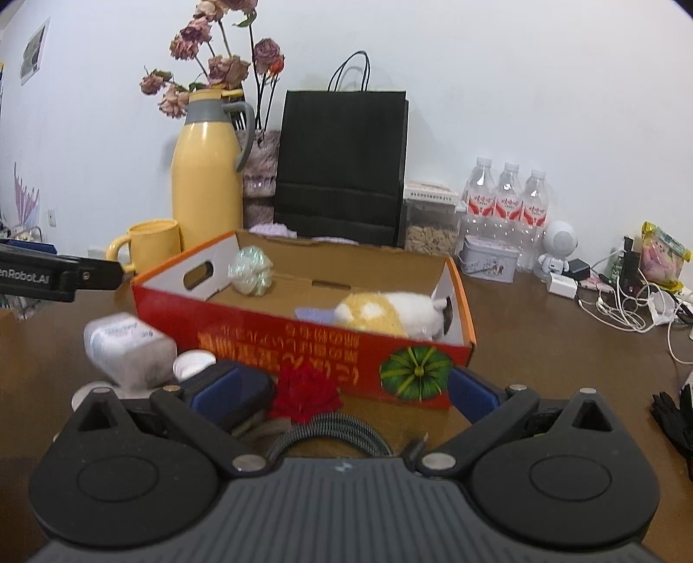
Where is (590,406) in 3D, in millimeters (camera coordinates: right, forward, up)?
(71, 69, -34)

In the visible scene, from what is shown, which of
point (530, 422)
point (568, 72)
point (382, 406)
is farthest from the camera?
point (568, 72)

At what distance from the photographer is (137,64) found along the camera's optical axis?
69.1 centimetres

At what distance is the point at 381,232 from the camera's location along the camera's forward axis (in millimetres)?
602

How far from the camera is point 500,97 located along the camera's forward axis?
53.5cm

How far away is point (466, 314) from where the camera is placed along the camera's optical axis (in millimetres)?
265

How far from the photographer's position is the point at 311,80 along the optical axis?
0.623 m

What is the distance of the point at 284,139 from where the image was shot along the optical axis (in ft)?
1.941

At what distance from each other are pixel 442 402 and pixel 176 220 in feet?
1.690

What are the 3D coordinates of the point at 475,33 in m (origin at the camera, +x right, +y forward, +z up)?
(0.280, 0.488, 0.547)

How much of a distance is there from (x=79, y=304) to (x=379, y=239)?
0.535 meters

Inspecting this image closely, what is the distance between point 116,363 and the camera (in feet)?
0.688

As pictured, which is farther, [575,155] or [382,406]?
[575,155]

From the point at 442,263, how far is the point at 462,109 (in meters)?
0.387

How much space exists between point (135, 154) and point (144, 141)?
63 millimetres

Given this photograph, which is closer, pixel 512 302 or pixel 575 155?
pixel 512 302

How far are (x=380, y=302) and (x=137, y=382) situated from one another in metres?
0.231

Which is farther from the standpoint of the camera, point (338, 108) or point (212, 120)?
point (338, 108)

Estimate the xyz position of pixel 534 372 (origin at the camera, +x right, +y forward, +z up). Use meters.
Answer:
(0.209, 0.305, -0.091)

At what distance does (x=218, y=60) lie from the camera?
0.459 m

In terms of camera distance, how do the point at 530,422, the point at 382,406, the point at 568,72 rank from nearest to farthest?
the point at 530,422
the point at 382,406
the point at 568,72

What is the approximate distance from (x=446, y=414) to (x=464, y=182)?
0.532 metres

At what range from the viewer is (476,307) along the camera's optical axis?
446 mm
